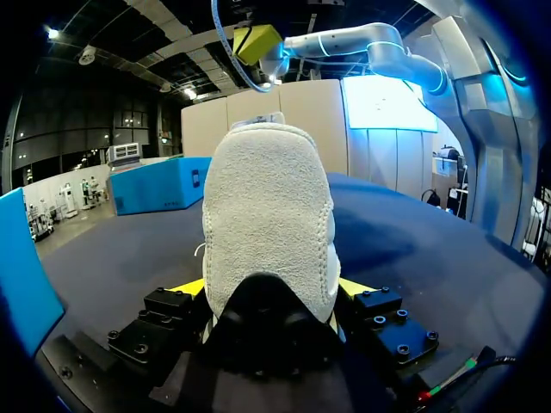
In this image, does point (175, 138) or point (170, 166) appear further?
point (175, 138)

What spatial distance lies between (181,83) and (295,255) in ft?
22.856

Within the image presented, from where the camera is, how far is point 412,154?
1906mm

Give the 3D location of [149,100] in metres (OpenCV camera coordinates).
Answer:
(-4.519, -4.015, 4.524)

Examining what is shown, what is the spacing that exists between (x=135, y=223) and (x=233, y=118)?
7.644ft

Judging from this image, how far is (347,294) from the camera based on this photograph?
0.084 m

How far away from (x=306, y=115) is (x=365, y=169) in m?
1.023

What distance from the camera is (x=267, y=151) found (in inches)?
3.02

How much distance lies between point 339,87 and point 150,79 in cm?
557.1

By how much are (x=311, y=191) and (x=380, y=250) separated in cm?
17.1

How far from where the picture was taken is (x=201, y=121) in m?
2.365

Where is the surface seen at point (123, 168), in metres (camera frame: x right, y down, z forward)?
(-2.510, -0.712, 2.208)

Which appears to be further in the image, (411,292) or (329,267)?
(411,292)

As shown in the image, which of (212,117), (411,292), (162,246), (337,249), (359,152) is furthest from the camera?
(212,117)

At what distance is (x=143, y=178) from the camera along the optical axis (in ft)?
1.396

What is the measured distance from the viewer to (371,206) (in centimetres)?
36.7

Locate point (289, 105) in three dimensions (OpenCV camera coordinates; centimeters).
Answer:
(20.1, -134.8, 204.5)

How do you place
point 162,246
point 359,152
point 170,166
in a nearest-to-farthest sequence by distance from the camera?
point 162,246, point 170,166, point 359,152

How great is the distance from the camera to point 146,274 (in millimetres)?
171

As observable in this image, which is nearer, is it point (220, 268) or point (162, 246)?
point (220, 268)

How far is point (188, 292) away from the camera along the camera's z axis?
0.084 metres

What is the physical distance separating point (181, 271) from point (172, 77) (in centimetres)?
664.3

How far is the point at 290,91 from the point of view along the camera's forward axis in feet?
6.497
